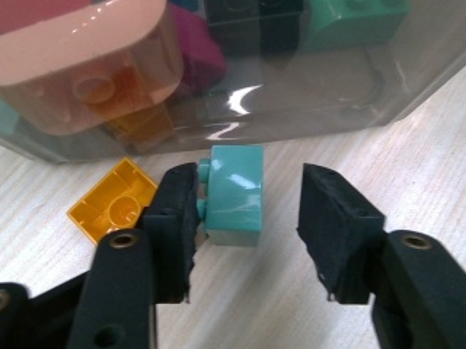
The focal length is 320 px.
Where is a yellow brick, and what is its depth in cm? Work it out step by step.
Position in the image: (112, 201)
Opposite edges: (84, 233), (146, 174)
Size in pixels = sqrt((146 - 84)^2 + (233 - 174)^2) = 86 px
Actual size: about 3.2 cm
Depth = focal length * actual size / size in pixels = 320 * 3.2 / 86 = 11.9 cm
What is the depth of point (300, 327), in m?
0.12
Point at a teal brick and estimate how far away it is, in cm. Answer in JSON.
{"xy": [232, 197], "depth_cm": 10.9}
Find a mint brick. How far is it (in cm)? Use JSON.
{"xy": [353, 19], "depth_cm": 7.8}
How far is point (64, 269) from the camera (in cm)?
13.5
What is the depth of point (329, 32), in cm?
8.1
